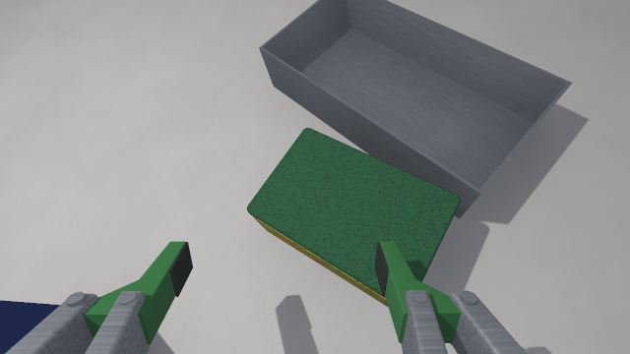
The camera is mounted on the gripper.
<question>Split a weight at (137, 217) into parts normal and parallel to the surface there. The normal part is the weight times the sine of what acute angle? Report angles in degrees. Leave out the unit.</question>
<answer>90</answer>
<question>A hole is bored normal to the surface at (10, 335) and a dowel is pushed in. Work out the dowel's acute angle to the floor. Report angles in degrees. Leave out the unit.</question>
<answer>0</answer>
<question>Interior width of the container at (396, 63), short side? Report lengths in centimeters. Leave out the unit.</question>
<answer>8</answer>
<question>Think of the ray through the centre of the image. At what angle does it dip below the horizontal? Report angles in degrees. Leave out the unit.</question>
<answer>63</answer>
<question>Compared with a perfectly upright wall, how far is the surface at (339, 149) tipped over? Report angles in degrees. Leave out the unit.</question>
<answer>90</answer>
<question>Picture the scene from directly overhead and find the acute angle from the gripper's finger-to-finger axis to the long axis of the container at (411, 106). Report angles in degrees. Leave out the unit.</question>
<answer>45</answer>
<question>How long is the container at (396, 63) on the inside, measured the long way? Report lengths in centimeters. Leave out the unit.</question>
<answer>16</answer>
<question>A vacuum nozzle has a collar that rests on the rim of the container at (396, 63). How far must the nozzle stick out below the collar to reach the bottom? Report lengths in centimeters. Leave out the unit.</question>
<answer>4</answer>
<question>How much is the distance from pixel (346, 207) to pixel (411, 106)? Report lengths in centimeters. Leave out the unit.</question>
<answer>10</answer>
